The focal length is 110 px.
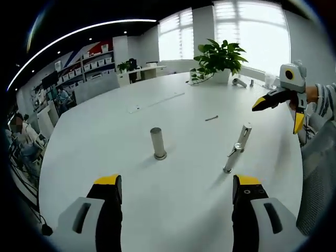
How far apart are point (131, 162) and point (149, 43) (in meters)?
5.033

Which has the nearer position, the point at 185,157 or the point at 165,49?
the point at 185,157

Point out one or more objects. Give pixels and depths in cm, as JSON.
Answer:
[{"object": "potted plant", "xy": [219, 58], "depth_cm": 60.5}, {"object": "bare pin", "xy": [158, 143], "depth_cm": 19.5}]

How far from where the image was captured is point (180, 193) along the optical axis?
15.5 centimetres

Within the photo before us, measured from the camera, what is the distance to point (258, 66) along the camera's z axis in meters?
1.503

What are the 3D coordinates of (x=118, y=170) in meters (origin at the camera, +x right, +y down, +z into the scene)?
(-0.113, 0.085, 0.189)

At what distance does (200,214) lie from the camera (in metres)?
0.121

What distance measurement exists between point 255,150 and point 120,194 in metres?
0.277

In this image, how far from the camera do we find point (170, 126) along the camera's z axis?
1.007 ft

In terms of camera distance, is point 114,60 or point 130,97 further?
point 114,60

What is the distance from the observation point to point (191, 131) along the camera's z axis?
284 mm

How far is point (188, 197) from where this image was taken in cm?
14.8

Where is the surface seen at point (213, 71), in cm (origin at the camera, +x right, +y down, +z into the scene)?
(25.2, -36.8, 62.9)

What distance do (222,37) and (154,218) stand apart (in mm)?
2882

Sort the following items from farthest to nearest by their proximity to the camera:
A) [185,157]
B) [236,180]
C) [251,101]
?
[251,101] → [185,157] → [236,180]

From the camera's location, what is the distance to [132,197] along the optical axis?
0.147 metres

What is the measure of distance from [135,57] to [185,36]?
9.384ft

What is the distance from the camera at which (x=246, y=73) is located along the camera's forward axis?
174.8cm
